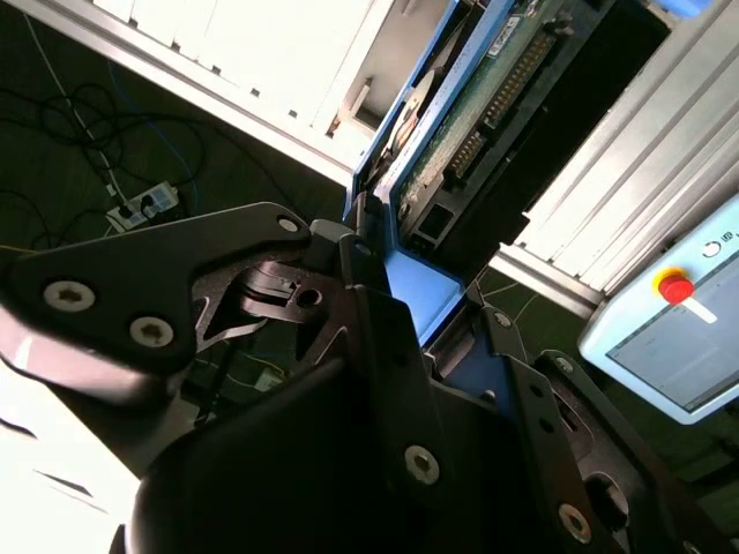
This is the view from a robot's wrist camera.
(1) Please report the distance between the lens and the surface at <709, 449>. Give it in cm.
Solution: 185.3
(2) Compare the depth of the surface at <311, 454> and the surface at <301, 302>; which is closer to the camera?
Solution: surface at <311, 454>
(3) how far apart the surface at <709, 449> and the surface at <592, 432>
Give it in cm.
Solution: 230.7
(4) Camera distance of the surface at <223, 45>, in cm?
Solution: 41.3
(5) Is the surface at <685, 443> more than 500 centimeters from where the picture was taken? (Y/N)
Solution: N
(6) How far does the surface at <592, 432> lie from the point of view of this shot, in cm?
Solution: 10.7
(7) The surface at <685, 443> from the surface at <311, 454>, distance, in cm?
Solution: 230.6
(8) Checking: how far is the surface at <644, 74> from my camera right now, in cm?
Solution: 41.5
